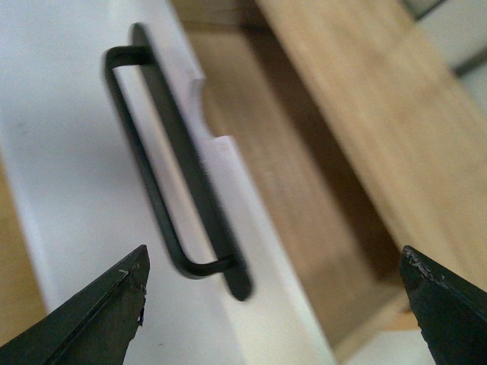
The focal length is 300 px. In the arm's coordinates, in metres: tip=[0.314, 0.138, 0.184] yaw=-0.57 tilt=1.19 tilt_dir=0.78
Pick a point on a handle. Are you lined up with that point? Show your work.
Handle: at (153, 191)
Where the gripper would land if it went straight down: (223, 281)
Offset right in the picture ≈ -0.029 m
Offset up in the picture ≈ 0.058 m
Picture right, in the arm's axes = (cos(yaw), sin(yaw)) = (cos(-0.57), sin(-0.57)) = (0.842, -0.540)
Picture up, in the arm's axes = (-sin(yaw), cos(yaw)) = (0.540, 0.842)
Move = offset right × picture right + offset up × picture up = -0.029 × (0.842, -0.540) + 0.058 × (0.540, 0.842) = (0.007, 0.064) m
New position = tip + move = (0.314, 0.138) + (0.007, 0.064) = (0.321, 0.202) m
Length of the move = √(0.007² + 0.064²) = 0.064 m
Lined up (within 0.02 m)? 0.064 ≥ 0.02, so no
